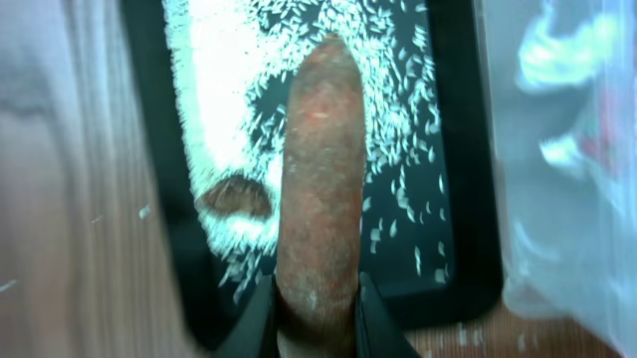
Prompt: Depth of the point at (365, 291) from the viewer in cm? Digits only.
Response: 7.3

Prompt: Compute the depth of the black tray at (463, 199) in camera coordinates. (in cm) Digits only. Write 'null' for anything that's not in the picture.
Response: 20.4

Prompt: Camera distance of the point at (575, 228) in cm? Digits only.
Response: 21.6

